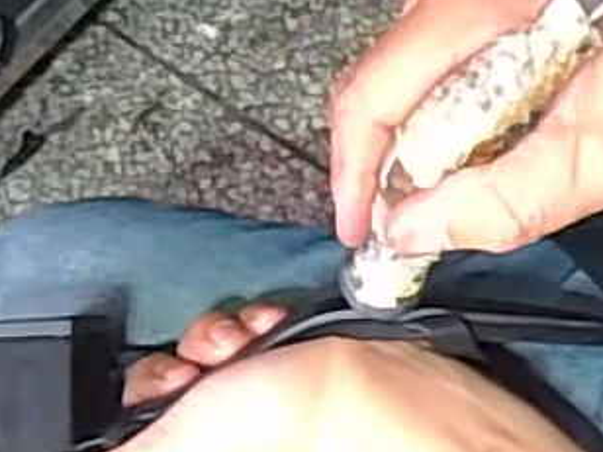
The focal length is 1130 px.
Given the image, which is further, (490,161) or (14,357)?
(14,357)

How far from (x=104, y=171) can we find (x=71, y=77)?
10.2 cm

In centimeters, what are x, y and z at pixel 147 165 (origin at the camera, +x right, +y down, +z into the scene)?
(-14.2, -5.7, 105.9)

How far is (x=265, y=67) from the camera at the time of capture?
3.541 ft

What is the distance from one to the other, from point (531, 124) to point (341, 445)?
0.361ft

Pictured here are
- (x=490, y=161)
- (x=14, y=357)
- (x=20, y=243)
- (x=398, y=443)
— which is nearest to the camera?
(x=490, y=161)

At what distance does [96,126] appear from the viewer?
3.513 ft

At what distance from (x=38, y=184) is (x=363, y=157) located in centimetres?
78.1

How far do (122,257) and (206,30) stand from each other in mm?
656

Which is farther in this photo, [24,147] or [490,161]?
[24,147]

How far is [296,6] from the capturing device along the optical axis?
1.090 m

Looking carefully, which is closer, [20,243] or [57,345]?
[57,345]

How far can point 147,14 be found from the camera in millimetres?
1093

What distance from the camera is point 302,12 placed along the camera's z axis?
1.090 m

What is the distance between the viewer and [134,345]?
17.49 inches

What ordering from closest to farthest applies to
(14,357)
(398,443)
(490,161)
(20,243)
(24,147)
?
(490,161) < (398,443) < (14,357) < (20,243) < (24,147)

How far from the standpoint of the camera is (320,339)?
1.170ft

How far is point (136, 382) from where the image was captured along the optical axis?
409 mm

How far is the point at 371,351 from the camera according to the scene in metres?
0.354

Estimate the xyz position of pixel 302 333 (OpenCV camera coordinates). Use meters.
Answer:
(0.001, 0.034, 0.364)

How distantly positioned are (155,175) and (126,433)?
0.705 meters

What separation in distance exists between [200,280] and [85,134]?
2.119 ft

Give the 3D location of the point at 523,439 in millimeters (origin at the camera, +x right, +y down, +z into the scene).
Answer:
(67, 64, 342)
